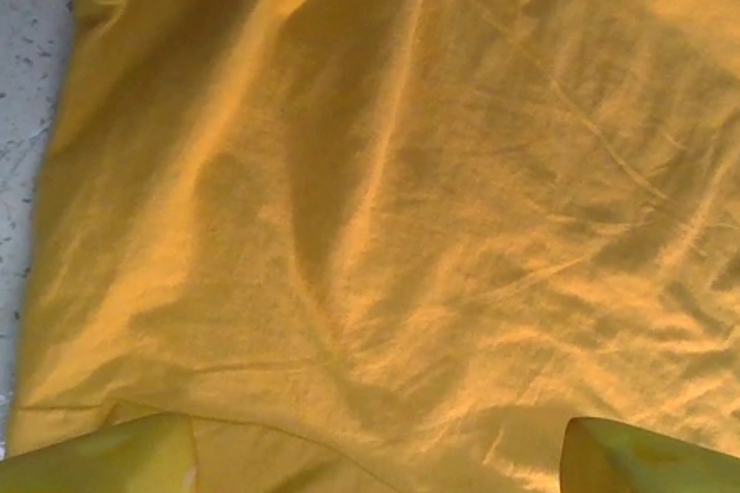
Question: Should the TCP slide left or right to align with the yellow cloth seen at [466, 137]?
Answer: right

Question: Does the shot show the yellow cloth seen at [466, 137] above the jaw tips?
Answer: yes

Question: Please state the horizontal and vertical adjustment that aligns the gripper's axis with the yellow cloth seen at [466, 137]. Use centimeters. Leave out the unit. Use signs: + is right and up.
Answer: (3.6, -2.5)

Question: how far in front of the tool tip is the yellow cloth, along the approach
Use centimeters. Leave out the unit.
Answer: 19.3

